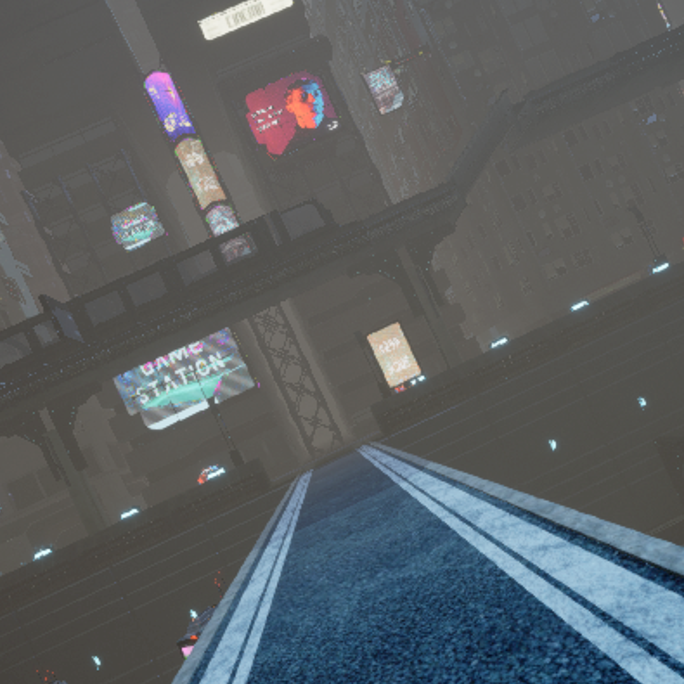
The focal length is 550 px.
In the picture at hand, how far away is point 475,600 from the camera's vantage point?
472 centimetres

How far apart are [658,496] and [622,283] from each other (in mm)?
19702

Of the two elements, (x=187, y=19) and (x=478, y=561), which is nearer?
(x=478, y=561)

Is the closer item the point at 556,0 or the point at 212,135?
the point at 556,0

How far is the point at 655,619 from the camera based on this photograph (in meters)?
3.29

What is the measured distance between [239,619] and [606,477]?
31247mm

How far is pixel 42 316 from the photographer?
111 feet

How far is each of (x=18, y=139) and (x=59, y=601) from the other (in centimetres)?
3612

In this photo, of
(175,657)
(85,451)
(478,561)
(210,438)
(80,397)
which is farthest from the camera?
(85,451)

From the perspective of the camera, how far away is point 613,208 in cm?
4571

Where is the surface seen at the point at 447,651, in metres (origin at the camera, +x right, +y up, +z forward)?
(0.83, -2.43, 4.02)

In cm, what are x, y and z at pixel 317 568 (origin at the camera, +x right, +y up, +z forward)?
(-38, -362, 837)

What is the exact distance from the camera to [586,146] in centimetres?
4642

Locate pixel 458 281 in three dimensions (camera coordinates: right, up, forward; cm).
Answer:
(1269, 614, 6155)

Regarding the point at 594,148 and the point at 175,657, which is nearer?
the point at 175,657

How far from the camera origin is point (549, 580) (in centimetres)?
445

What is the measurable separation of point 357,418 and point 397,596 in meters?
38.3

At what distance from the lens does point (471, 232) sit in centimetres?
5026

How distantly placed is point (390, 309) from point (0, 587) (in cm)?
3235

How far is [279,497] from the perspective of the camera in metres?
31.9

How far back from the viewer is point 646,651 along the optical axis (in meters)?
3.01

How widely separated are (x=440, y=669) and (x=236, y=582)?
708 centimetres

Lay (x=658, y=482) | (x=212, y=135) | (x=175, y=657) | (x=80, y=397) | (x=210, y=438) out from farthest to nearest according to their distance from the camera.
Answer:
1. (x=212, y=135)
2. (x=210, y=438)
3. (x=80, y=397)
4. (x=658, y=482)
5. (x=175, y=657)
